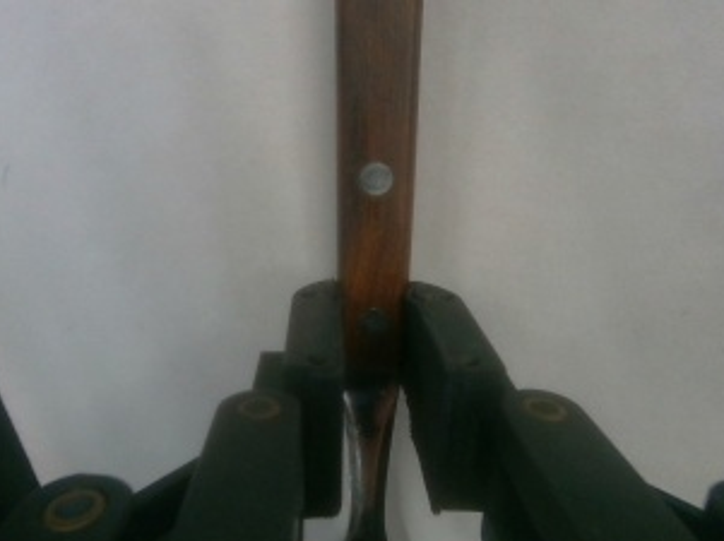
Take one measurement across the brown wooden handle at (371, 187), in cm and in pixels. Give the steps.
Physical size ≈ 1.1 cm
Edges: (340, 187), (412, 187)
Apparent size = 412 − 340 = 72 px
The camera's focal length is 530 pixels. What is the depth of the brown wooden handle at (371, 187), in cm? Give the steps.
Distance from the camera = focal length × physical size ÷ apparent size = 530 × 1.1 ÷ 72 = 8.1 cm
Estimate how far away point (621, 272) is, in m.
0.116
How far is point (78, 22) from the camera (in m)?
0.120
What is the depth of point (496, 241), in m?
0.118
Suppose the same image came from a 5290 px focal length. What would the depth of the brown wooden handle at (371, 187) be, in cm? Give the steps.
Distance from the camera = focal length × physical size ÷ apparent size = 5290 × 1.1 ÷ 72 = 80.8 cm
